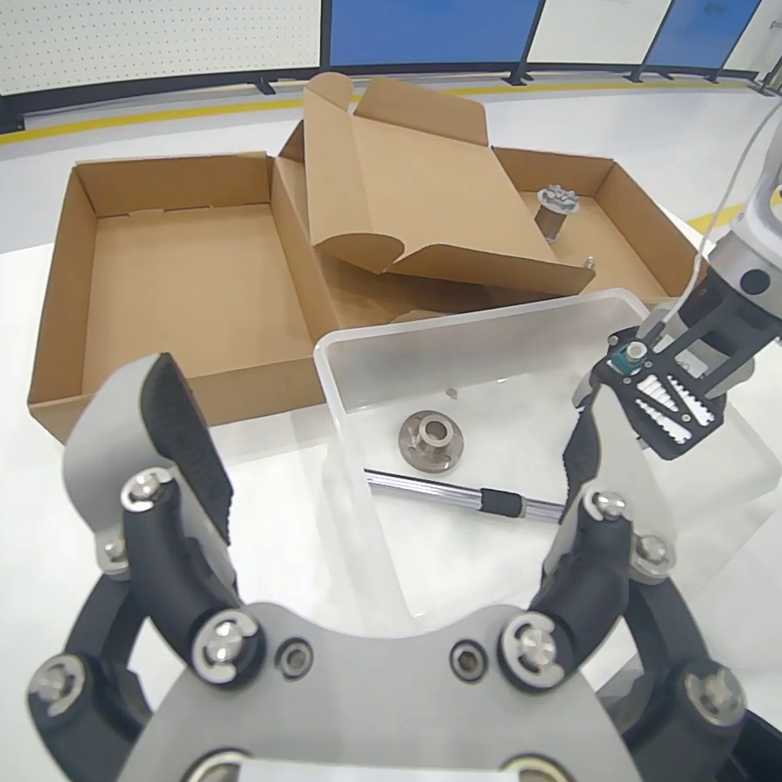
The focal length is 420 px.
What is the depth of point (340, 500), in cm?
33.5
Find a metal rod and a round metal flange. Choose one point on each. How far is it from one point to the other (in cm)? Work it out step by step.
Metal rod: pixel (429, 490), depth: about 33.7 cm
Round metal flange: pixel (429, 442), depth: about 35.1 cm
Offset in the image plane: about 3.7 cm
Depth offset = 35.1 - 33.7 = 1.4 cm
Distance = sqrt(offset in the image plane^2 + depth offset^2) = sqrt(3.7^2 + 1.4^2) = 4.0 cm
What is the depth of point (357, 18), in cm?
185.4
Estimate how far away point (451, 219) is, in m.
0.441
